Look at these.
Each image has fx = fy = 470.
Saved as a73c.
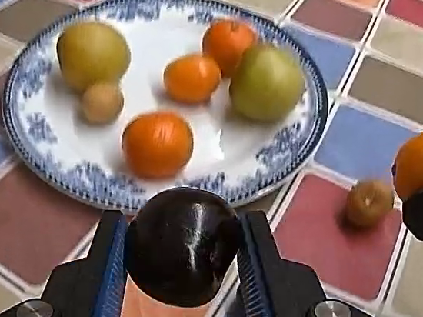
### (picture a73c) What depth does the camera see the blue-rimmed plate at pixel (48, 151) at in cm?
It's 26.8 cm away.

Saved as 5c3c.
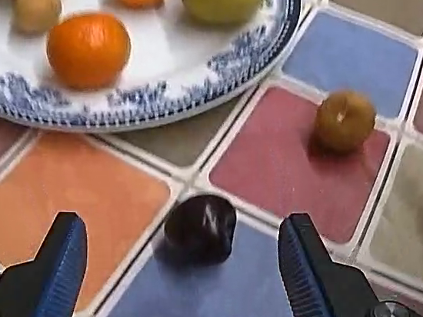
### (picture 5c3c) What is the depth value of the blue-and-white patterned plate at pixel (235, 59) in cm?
23.2 cm.

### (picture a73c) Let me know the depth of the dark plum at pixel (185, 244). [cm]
Approximately 10.6 cm.

